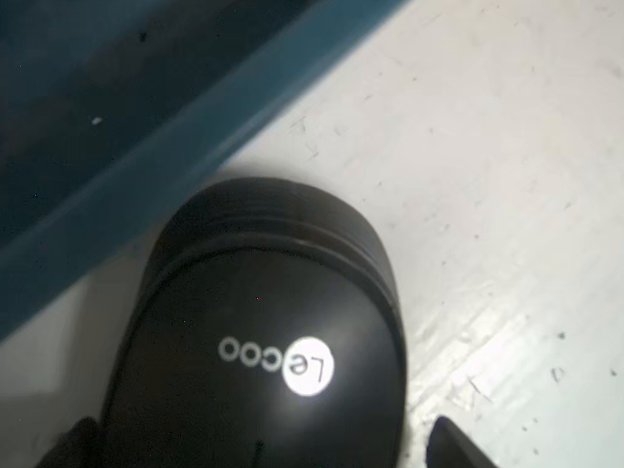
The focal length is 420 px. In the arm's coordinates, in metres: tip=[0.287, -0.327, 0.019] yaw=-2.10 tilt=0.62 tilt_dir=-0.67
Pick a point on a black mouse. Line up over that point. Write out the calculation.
Black mouse: at (262, 383)
Where the gripper would land: (259, 426)
Offset right in the image ~ -0.002 m
Offset up in the image ~ 0.016 m
Image right, in the arm's axes = (cos(yaw), sin(yaw)) = (cos(-2.10), sin(-2.10)) = (-0.505, -0.863)
Image up, in the arm's axes = (-sin(yaw), cos(yaw)) = (0.863, -0.505)
Move = offset right * image right + offset up * image up = -0.002 * (-0.505, -0.863) + 0.016 * (0.863, -0.505) = (0.015, -0.006) m
Goal = tip + move = (0.287, -0.327) + (0.015, -0.006) = (0.302, -0.333) m
Length of the move = sqrt(0.015**2 + (-0.006)**2) = 0.016 m
Lined up before moving (within 0.02 m)? 0.016 < 0.02, so yes
